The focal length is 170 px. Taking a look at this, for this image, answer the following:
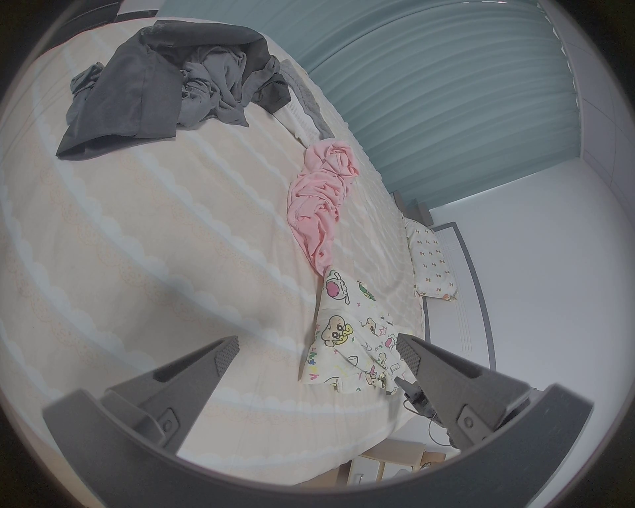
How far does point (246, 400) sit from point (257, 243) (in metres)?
0.186

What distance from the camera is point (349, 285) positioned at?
0.933ft

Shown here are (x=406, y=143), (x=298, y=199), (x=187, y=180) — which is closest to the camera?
(x=187, y=180)

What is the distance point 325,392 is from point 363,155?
3.760 ft

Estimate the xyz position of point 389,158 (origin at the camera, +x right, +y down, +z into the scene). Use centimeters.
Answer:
(62.2, -81.5, 127.5)

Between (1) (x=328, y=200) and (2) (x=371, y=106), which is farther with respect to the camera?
(2) (x=371, y=106)

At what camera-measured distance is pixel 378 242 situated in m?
0.574

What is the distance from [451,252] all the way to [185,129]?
1671mm

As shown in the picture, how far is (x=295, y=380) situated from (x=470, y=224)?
1.789m

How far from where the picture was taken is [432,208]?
5.176ft

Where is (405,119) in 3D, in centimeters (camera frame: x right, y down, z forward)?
(66.9, -100.9, 99.1)

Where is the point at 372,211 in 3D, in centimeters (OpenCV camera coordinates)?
(22.9, -17.3, 67.4)

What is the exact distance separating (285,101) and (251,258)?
0.326 meters

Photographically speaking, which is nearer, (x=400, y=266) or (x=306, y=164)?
(x=306, y=164)

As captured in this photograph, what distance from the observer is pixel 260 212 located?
23.3cm

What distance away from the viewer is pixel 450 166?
1185 mm

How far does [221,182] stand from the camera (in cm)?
19.5

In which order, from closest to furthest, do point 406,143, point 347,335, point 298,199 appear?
point 347,335 → point 298,199 → point 406,143

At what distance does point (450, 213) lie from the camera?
1396 millimetres

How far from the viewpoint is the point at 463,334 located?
0.849 m

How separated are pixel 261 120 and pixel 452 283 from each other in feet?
4.579

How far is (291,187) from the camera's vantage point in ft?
0.988

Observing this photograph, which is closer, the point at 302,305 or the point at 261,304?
the point at 261,304
